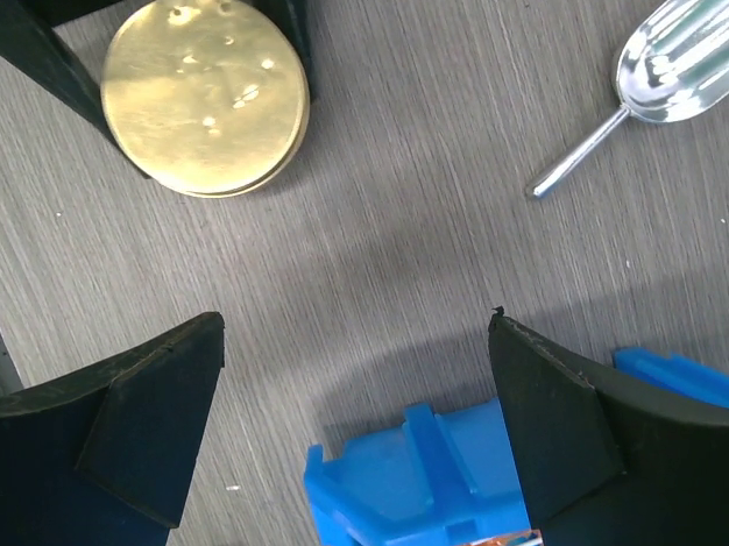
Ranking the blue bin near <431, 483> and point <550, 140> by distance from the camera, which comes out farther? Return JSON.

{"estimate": "point <550, 140>"}

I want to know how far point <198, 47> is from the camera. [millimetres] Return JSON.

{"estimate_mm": 186}

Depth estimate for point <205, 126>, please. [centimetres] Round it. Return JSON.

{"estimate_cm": 19}

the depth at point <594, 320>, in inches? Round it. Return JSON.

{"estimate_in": 11}

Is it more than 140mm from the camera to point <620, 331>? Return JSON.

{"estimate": true}

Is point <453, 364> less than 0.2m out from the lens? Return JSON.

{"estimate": false}

